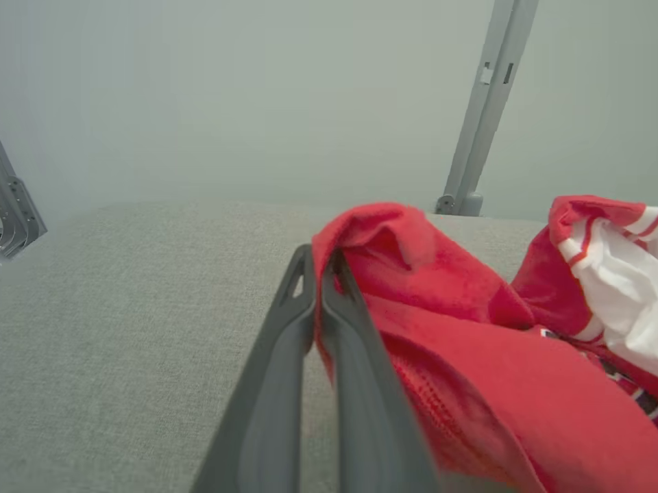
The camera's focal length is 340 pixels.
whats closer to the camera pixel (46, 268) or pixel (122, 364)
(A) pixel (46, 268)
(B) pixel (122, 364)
B
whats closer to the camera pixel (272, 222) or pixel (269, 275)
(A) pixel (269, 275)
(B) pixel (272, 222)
A
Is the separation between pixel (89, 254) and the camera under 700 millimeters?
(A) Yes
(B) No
A
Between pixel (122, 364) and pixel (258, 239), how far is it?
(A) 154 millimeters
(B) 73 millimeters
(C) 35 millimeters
A
